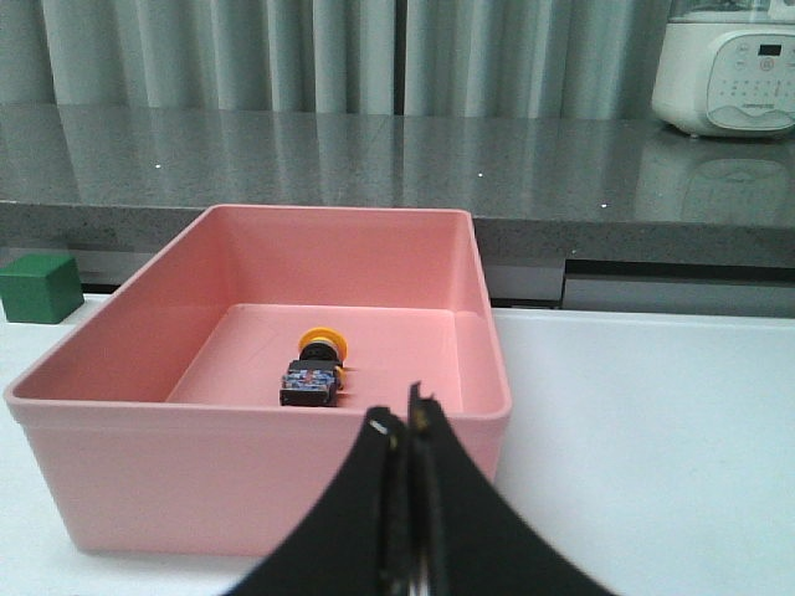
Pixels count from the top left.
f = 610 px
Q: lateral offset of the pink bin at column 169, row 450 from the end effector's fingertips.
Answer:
110 millimeters to the left.
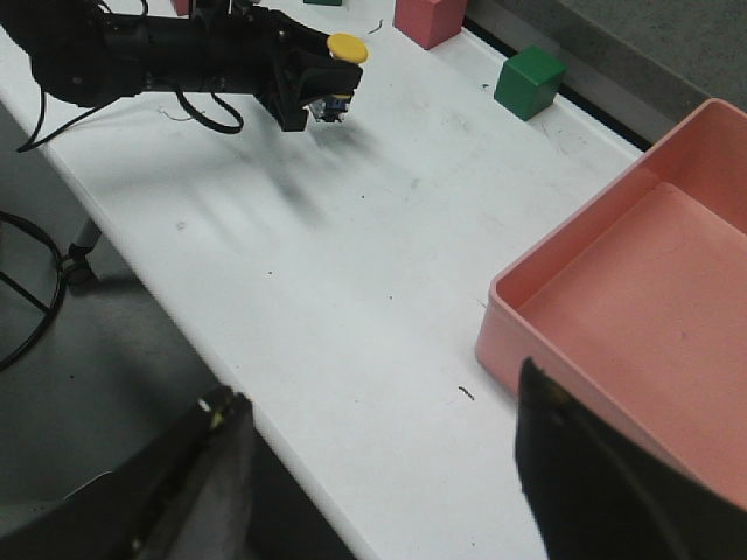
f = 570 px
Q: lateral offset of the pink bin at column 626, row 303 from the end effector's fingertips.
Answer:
214 millimeters to the right.
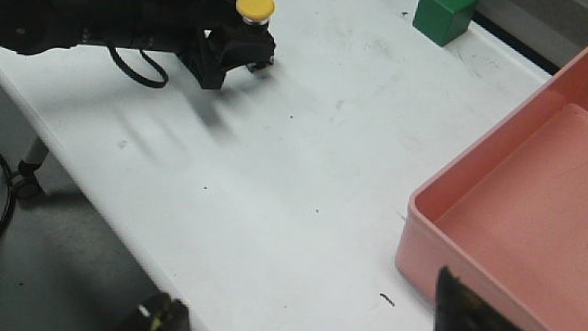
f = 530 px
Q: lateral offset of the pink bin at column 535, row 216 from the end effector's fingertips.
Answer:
214 millimeters to the right.
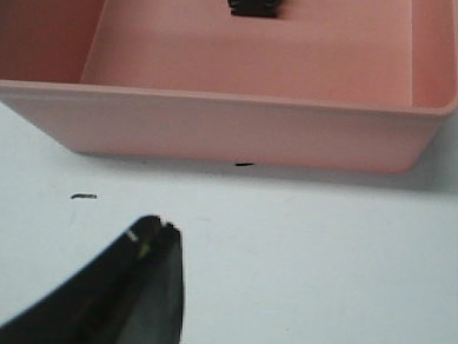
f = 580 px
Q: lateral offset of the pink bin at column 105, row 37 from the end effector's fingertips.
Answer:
142 millimeters to the left.
